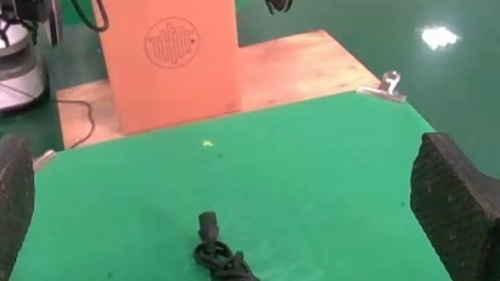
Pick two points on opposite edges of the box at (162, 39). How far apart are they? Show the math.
Physical size ≈ 29.4 cm
Opposite edges: (104, 49), (235, 28)
Apparent size = √((235 − 104)² + (49 − 28)²) = 133 px
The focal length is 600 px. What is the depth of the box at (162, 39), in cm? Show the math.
Depth = focal length × physical size ÷ apparent size = 600 × 29.4 ÷ 133 = 132.6 cm
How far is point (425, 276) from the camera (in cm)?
57.4
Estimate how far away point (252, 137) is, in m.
0.76
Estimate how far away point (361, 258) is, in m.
0.60
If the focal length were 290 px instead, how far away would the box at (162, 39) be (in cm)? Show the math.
Depth = focal length × physical size ÷ apparent size = 290 × 29.4 ÷ 133 = 64.1 cm
